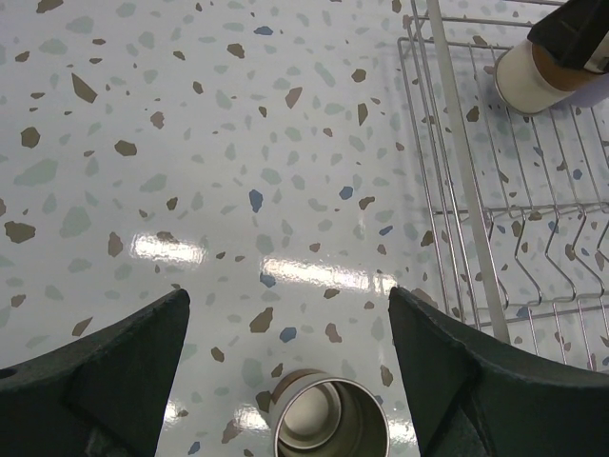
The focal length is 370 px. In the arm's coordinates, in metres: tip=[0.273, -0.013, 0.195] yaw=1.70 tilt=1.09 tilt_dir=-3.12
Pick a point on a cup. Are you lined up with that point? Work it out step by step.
Cup: at (324, 414)
Going straight down, the gripper lands at: (255, 307)
Error right in the image ≈ 0.062 m
Error up in the image ≈ -0.090 m
Image right, in the arm's axes = (cos(yaw), sin(yaw)) = (cos(1.70), sin(1.70)) = (-0.129, 0.992)
Image up, in the arm's axes = (-sin(yaw), cos(yaw)) = (-0.992, -0.129)
Move = error right × image right + error up × image up = 0.062 × (-0.129, 0.992) + (-0.090) × (-0.992, -0.129) = (0.081, 0.073) m
Goal = tip + move = (0.273, -0.013) + (0.081, 0.073) = (0.354, 0.060) m
Length of the move = √(0.081² + 0.073²) = 0.109 m
Lined up (within 0.02 m)? 0.109 ≥ 0.02, so no
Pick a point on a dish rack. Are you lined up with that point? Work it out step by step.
Dish rack: at (515, 183)
Going straight down, the gripper lands at: (255, 307)
Error right in the image ≈ 0.285 m
Error up in the image ≈ 0.139 m
Image right, in the arm's axes = (cos(yaw), sin(yaw)) = (cos(1.70), sin(1.70)) = (-0.129, 0.992)
Image up, in the arm's axes = (-sin(yaw), cos(yaw)) = (-0.992, -0.129)
Move = error right × image right + error up × image up = 0.285 × (-0.129, 0.992) + 0.139 × (-0.992, -0.129) = (-0.175, 0.265) m
Goal = tip + move = (0.273, -0.013) + (-0.175, 0.265) = (0.098, 0.252) m
Length of the move = √((-0.175)² + 0.265²) = 0.318 m
Lined up (within 0.02 m)? 0.318 ≥ 0.02, so no
